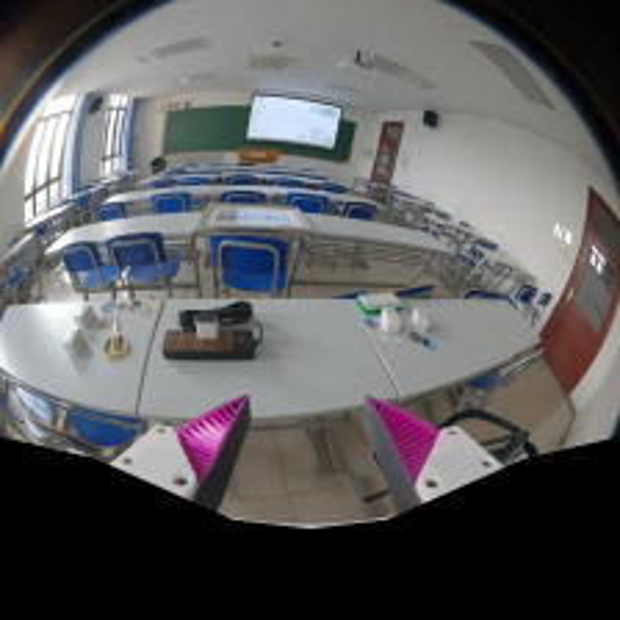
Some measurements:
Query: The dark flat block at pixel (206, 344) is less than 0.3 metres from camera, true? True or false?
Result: false
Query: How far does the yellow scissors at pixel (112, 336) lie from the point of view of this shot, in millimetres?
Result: 489 millimetres
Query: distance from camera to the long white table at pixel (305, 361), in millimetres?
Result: 581 millimetres
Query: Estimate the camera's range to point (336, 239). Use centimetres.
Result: 133.9 centimetres
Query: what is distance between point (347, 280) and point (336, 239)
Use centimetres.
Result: 118.9 centimetres
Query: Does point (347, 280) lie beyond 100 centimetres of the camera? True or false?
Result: true
